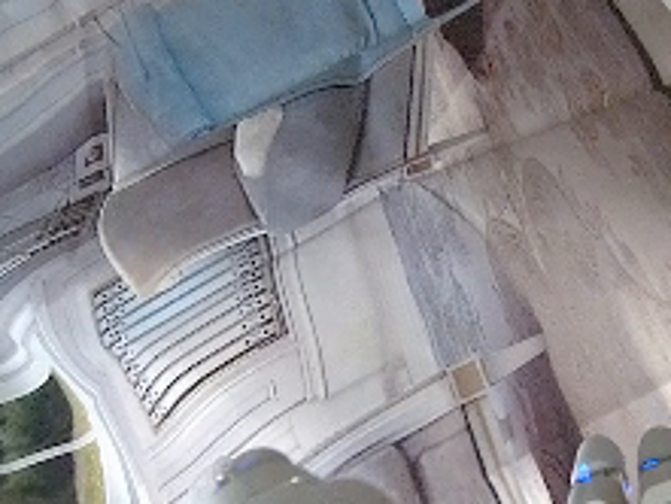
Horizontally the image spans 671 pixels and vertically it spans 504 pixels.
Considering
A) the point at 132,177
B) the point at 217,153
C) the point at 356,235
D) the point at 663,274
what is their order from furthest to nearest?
the point at 132,177 > the point at 217,153 > the point at 356,235 > the point at 663,274

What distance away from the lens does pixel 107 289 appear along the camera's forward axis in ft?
2.24

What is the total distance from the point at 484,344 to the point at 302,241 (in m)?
0.19

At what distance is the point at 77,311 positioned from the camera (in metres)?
0.70

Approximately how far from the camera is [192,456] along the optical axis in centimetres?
60.5

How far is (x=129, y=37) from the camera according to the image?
36.65 inches

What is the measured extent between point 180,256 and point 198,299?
2.06 inches

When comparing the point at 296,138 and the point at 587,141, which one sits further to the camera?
the point at 296,138

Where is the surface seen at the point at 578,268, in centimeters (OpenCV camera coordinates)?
(16.8, 1.0, 44.7)

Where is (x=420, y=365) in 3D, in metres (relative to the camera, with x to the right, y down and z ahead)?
(0.062, 0.076, 0.479)

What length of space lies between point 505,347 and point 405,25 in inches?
15.39

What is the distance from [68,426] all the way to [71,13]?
0.48m

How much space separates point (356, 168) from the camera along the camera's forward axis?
0.60 metres

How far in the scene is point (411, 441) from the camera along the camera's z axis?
461 millimetres

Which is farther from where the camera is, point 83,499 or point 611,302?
point 83,499

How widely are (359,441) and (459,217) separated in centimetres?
17.3

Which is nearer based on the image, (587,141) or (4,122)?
(587,141)

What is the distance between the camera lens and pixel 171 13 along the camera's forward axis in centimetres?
91.4

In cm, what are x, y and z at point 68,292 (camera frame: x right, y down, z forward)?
(-24.6, 4.3, 71.6)

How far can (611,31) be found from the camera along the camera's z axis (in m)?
0.57

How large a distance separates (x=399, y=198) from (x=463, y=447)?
0.20 metres

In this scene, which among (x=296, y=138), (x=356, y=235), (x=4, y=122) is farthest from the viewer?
(x=4, y=122)

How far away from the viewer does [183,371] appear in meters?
0.60
